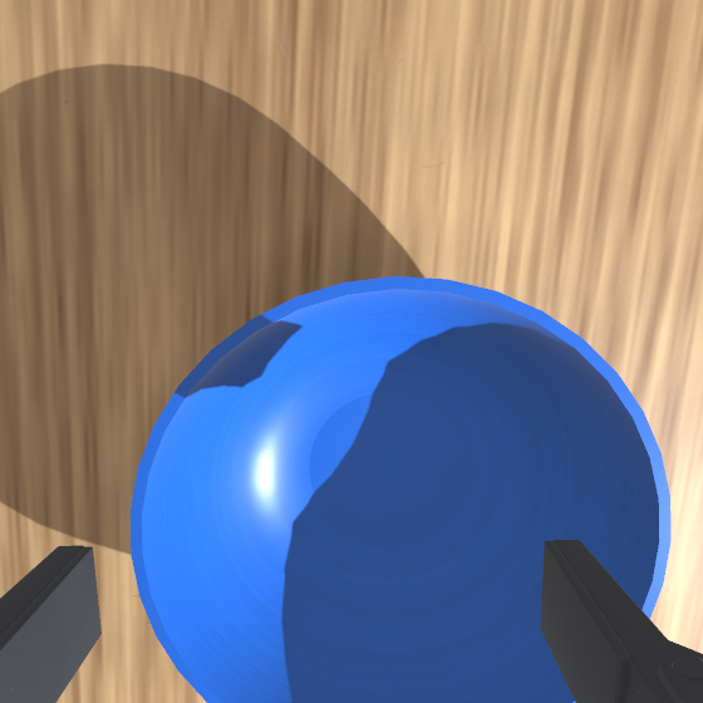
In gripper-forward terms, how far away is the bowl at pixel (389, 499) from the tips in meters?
0.071
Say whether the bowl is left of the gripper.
No.
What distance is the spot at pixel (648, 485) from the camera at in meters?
0.151
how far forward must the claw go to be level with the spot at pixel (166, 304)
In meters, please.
0.073
